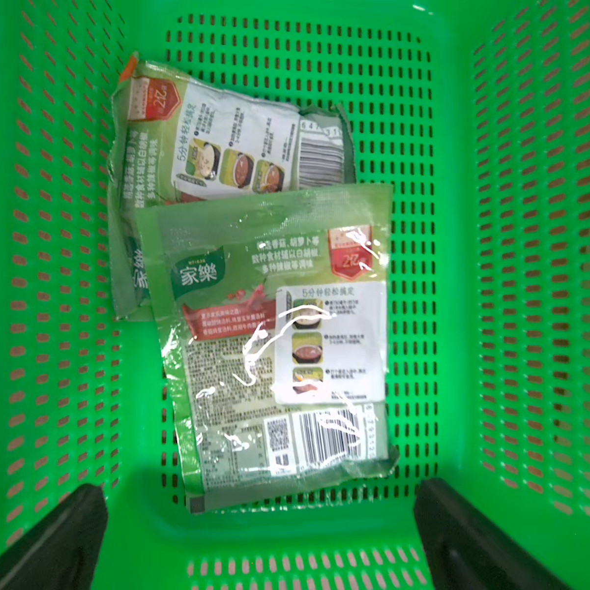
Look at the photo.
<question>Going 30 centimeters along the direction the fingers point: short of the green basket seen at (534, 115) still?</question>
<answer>no</answer>
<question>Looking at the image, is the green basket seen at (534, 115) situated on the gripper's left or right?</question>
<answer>right</answer>
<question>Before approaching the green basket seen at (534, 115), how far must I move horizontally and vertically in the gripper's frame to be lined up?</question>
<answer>13.9 centimeters right, then 9.2 centimeters up</answer>
